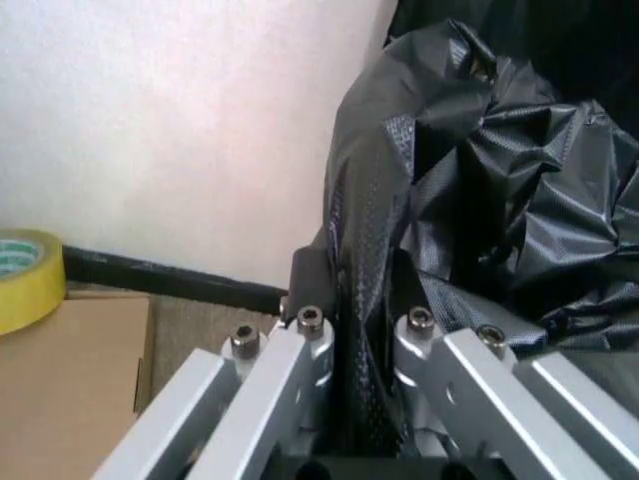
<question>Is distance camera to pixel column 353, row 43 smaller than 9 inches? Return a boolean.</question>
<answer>False</answer>
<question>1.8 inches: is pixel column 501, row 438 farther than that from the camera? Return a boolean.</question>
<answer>True</answer>
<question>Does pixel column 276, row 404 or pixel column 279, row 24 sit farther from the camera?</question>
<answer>Pixel column 279, row 24</answer>
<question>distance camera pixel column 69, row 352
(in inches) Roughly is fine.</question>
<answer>Around 15 inches</answer>
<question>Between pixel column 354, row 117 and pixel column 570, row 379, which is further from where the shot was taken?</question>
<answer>Pixel column 354, row 117</answer>
